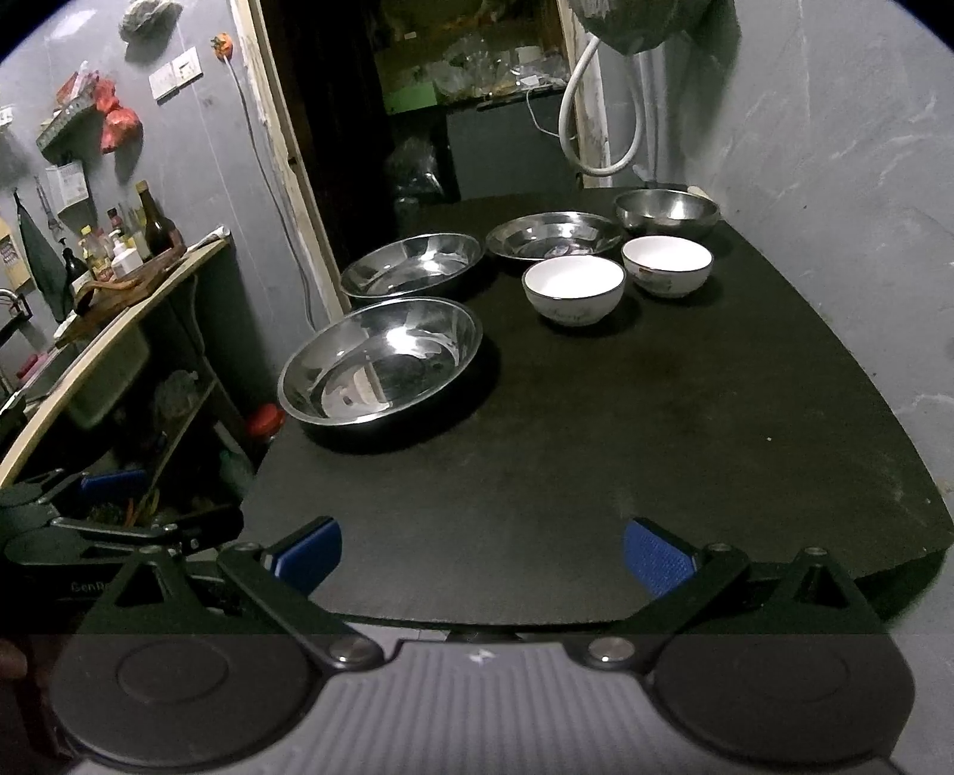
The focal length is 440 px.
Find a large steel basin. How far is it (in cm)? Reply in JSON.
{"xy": [381, 363], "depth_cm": 35.4}
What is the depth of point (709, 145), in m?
0.511
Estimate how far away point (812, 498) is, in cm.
20.3
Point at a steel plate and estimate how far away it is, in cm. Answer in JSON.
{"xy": [554, 235], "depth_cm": 51.2}
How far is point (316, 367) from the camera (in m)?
0.348
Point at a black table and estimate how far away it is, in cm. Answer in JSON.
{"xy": [656, 429], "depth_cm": 26.8}
